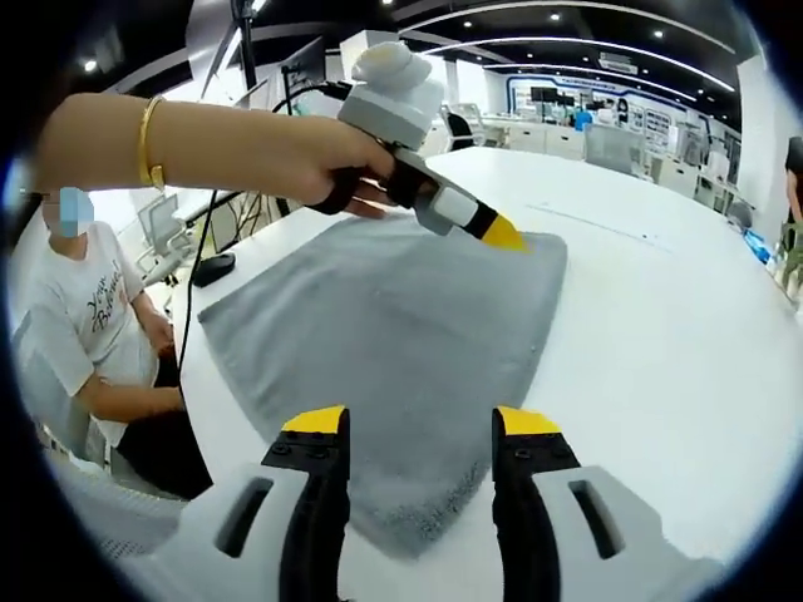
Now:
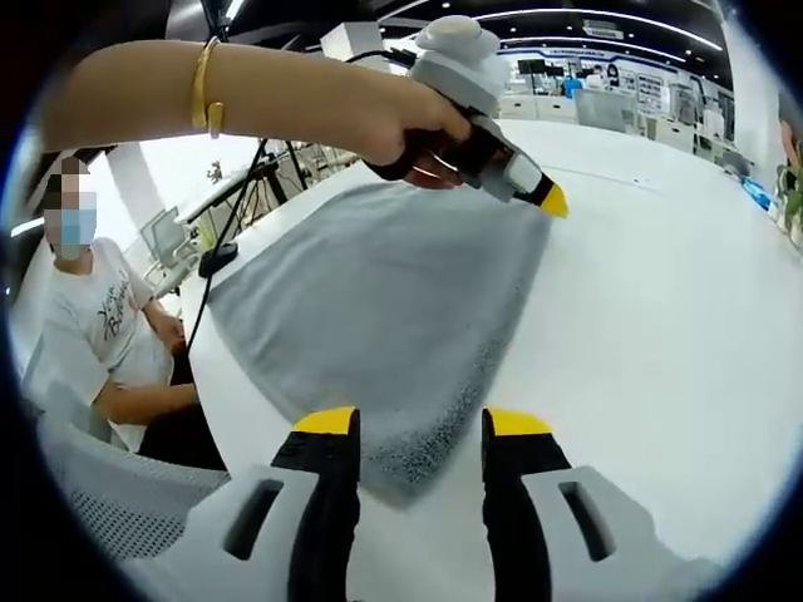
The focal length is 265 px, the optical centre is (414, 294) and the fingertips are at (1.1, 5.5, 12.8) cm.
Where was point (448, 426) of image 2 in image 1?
[457, 497]
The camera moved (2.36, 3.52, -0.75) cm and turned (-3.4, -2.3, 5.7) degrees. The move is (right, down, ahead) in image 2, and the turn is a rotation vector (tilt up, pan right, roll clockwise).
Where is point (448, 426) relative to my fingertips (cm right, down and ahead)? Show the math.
In image 1: (457, 497)
Lens distortion: too large to triangulate
Depth ≈ 13.7 cm
Right of the camera ≈ 1.9 cm
Down from the camera ≈ 7.5 cm
Offset = (right, down, depth) − fingertips = (1.9, 7.5, 13.7) − (1.1, 5.5, 12.8) = (0.8, 2.0, 0.9) cm
Between the fingers? no
